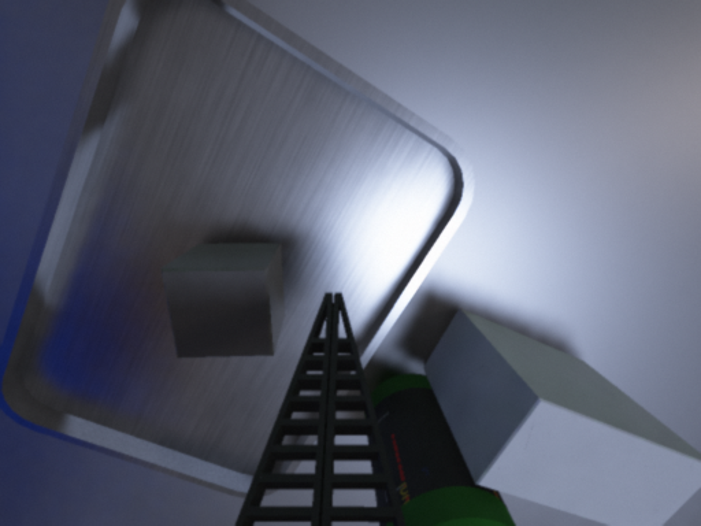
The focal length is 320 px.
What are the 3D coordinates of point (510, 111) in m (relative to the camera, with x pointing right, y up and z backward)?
(0.090, 0.085, -0.181)

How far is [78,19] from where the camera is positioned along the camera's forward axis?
0.16 m

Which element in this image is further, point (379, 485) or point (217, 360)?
point (217, 360)

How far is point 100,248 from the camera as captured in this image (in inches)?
7.35

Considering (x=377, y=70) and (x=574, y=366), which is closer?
(x=377, y=70)

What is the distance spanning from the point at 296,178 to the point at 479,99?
4.36 inches

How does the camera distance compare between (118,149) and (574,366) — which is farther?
(574,366)

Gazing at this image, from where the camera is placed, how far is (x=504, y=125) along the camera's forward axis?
7.21 inches

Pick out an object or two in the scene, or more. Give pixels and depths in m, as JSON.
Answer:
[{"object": "cube", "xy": [226, 300], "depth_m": 0.151}, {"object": "bottle", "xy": [429, 460], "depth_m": 0.165}, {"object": "box", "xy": [556, 428], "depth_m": 0.139}, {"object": "tray", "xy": [215, 170], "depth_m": 0.178}]

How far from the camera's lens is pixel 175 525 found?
26.1 cm

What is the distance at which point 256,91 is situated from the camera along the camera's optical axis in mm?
167

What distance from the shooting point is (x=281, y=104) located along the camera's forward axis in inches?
6.69

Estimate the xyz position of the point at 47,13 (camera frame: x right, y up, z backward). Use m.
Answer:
(-0.145, 0.119, -0.154)

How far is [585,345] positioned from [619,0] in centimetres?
20.9

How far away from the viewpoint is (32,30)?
0.511 feet

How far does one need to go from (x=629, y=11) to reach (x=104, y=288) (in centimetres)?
33.0

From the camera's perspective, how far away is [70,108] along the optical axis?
0.17 meters

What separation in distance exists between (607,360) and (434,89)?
0.752 ft
